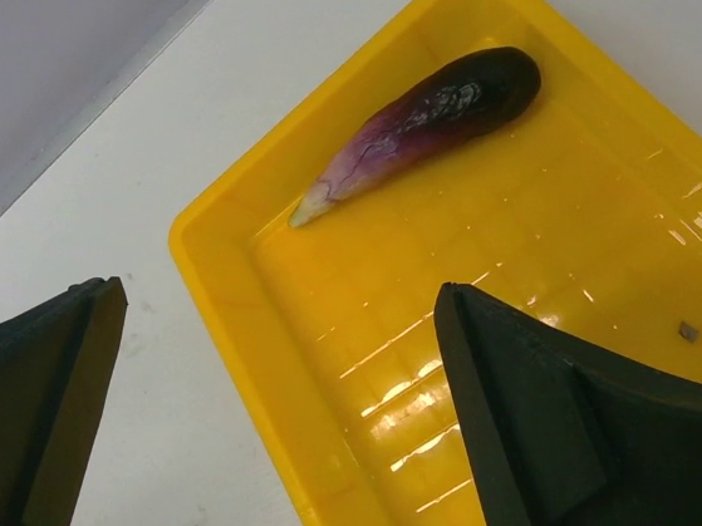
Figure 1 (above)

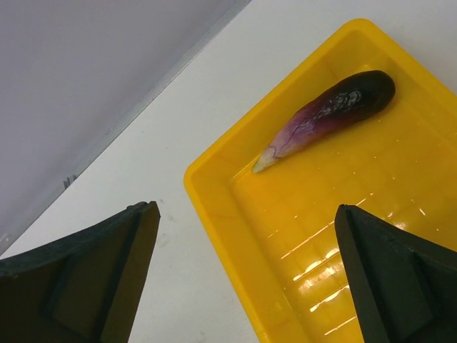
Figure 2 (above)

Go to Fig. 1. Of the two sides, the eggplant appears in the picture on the right.
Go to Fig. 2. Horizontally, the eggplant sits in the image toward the right.
